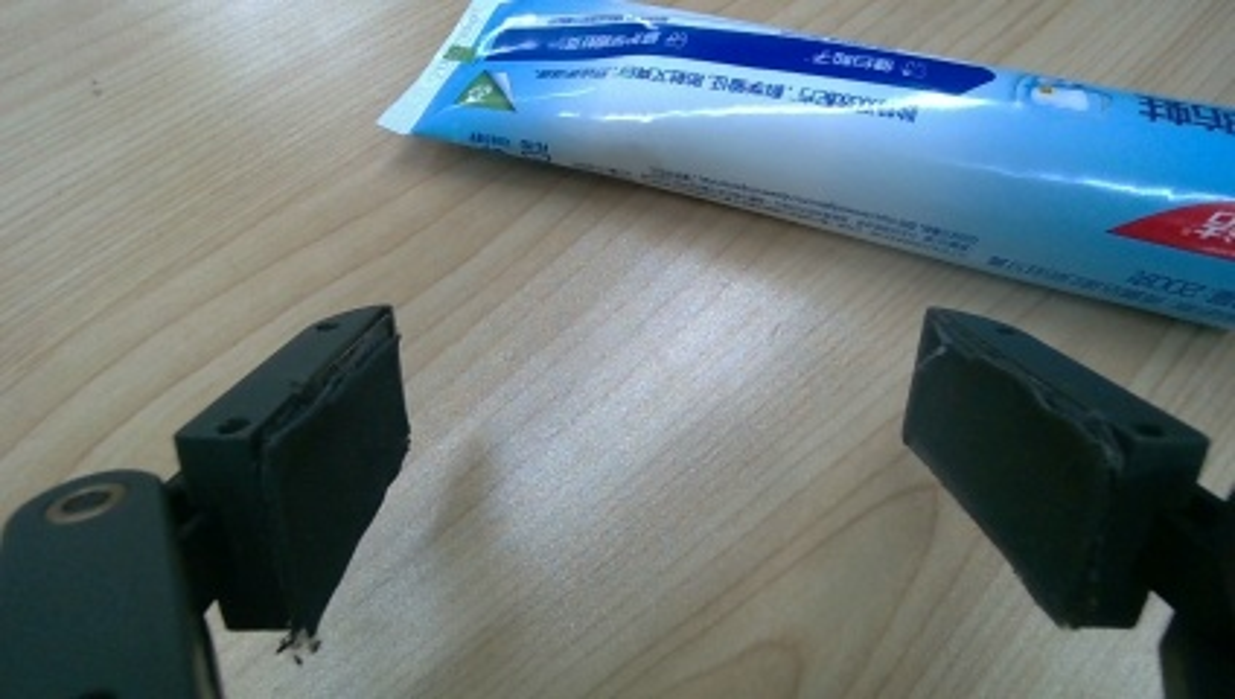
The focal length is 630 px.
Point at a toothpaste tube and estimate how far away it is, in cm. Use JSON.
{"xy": [1047, 182], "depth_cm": 11.2}
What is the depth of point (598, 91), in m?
0.133
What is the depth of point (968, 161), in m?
0.115
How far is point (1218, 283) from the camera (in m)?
0.110
